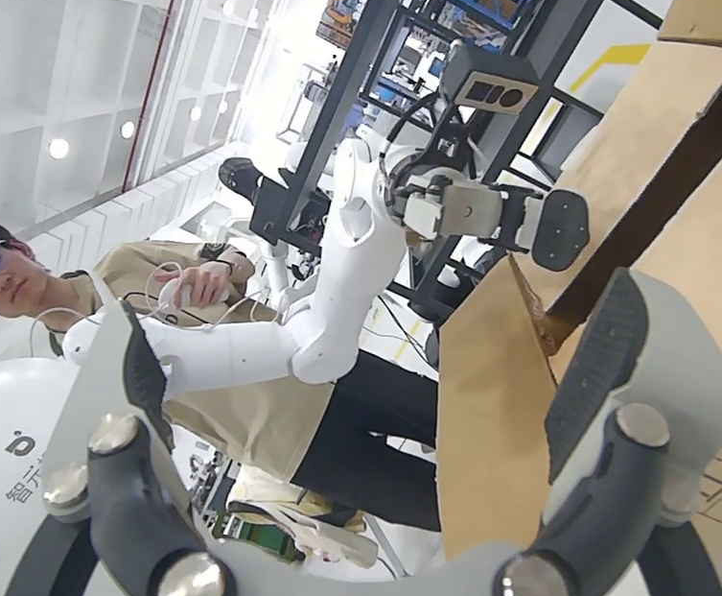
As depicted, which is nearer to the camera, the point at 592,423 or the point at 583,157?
the point at 592,423

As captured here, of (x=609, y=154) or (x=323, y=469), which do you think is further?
(x=323, y=469)

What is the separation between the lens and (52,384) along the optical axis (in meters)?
0.475

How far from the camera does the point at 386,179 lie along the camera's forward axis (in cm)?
42.6

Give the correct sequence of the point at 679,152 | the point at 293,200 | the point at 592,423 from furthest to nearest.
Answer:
the point at 293,200 → the point at 679,152 → the point at 592,423

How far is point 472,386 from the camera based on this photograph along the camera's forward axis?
0.391 metres

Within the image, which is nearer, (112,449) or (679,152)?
(112,449)

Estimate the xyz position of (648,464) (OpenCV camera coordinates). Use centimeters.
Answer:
(4.3, 2.5, 6.8)

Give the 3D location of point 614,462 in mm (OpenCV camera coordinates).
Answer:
(37, 25, 69)

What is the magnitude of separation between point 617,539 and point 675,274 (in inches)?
8.86

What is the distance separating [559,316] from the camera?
376 millimetres

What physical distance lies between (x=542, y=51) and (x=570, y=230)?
0.688 metres

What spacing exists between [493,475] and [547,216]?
0.184 metres

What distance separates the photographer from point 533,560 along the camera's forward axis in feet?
0.199

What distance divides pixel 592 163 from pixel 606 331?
0.353 meters

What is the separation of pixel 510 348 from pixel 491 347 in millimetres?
28

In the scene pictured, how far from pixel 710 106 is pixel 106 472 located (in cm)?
36.5

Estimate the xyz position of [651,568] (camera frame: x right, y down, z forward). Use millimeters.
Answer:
(47, 45, 75)

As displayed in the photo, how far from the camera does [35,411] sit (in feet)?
1.423

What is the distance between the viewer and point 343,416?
1.062 metres

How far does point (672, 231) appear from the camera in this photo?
251mm

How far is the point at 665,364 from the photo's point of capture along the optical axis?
7.5 cm

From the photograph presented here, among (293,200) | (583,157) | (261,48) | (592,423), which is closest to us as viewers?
(592,423)
